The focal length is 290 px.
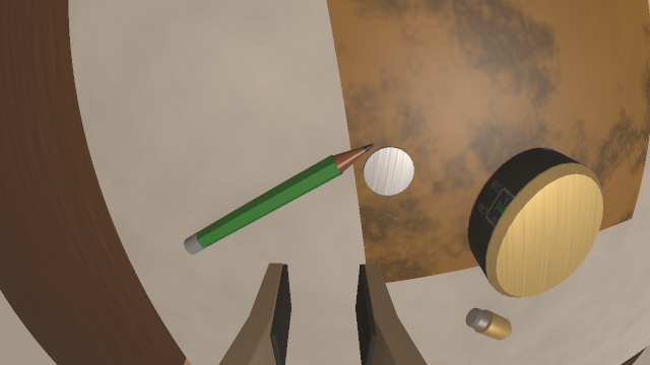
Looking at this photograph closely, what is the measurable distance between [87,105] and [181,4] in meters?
0.089

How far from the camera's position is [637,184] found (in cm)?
13.5

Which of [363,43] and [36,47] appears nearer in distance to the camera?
[363,43]

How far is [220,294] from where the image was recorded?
0.183 meters

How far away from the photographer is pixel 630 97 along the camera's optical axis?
112mm

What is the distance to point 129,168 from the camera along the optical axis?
0.149 metres

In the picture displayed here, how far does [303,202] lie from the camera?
0.152 meters

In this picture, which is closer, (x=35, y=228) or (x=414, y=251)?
(x=414, y=251)

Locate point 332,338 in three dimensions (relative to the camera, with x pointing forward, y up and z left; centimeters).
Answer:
(19.5, -11.7, -0.6)

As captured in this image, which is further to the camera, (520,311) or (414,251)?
(520,311)

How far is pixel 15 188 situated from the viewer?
1136mm

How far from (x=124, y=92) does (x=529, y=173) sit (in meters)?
0.216

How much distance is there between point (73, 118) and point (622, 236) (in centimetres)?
166.8

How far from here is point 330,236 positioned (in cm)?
15.9

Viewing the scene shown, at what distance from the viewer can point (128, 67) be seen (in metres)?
0.125

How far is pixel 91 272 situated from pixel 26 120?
995 millimetres

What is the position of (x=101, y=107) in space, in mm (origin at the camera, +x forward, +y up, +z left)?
(134, 45, 136)
